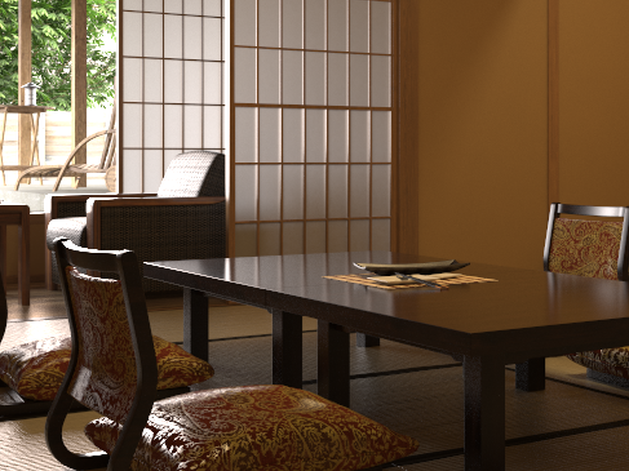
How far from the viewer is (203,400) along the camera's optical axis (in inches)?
108

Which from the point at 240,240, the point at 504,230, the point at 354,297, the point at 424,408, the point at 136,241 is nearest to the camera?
the point at 354,297

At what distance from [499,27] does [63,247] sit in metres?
4.32

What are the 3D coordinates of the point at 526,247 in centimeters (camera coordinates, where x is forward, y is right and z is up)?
(666, 124, -7)

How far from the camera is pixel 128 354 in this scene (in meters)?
2.42

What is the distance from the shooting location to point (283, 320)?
3.47 m

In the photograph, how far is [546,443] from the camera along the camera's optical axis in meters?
2.93

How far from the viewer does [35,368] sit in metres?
3.39

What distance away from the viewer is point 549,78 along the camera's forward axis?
6.66 m

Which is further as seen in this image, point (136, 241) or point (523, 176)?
point (523, 176)

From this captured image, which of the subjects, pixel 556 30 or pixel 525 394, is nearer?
pixel 525 394

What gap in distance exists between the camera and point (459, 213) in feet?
21.1

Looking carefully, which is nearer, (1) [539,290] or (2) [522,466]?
(2) [522,466]

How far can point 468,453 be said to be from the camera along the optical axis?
8.70ft

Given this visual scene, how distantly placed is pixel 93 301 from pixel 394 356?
1934mm

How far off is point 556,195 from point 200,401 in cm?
439

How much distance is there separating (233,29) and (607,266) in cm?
233

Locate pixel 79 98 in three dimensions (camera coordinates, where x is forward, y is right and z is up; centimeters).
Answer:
(994, -200, 118)

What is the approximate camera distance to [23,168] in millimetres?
10846

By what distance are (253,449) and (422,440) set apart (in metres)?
0.68

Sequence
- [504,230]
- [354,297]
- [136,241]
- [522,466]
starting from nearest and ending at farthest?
[522,466] < [354,297] < [136,241] < [504,230]

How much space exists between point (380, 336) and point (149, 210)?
310 centimetres

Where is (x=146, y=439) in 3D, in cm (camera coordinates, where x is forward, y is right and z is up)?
(257, -36, -44)
